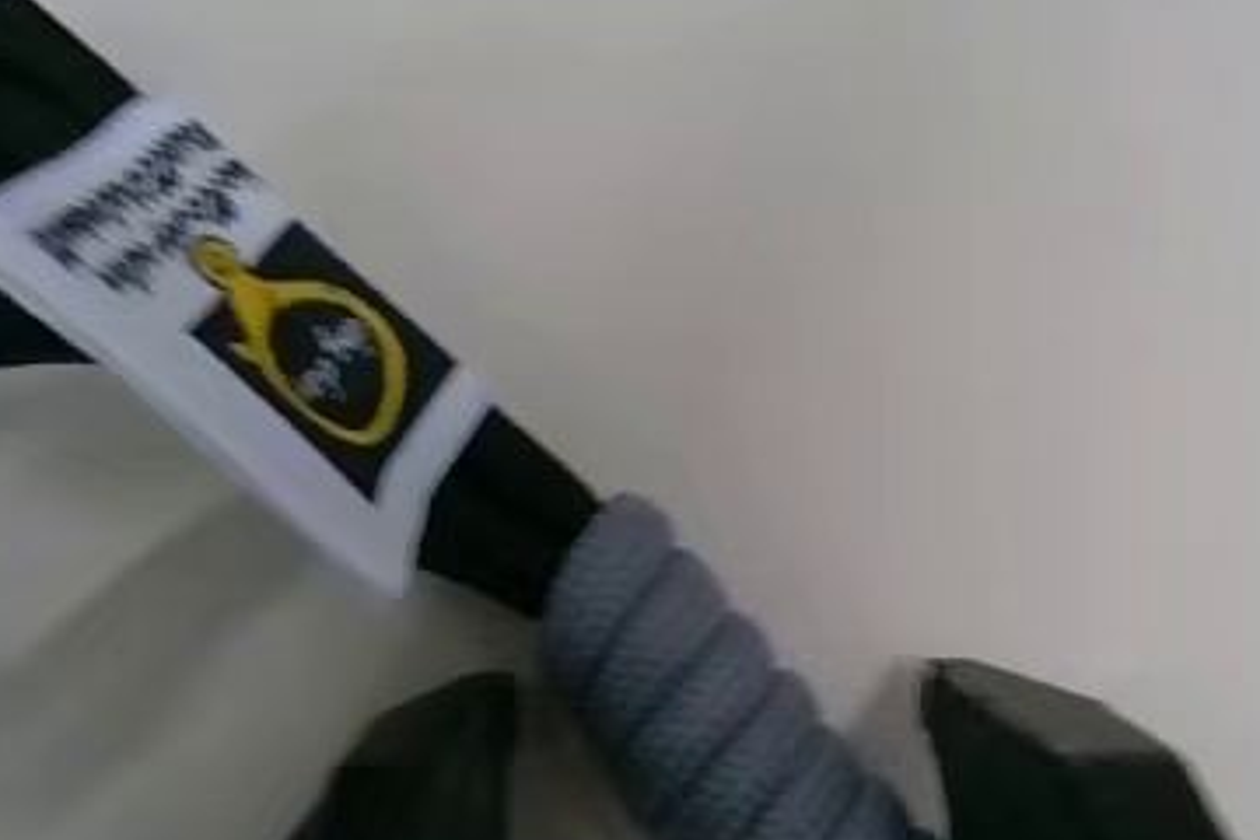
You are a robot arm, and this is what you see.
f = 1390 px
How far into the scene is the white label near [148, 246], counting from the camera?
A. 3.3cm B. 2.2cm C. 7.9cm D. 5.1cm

C

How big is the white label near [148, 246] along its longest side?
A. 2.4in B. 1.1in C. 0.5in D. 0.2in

B

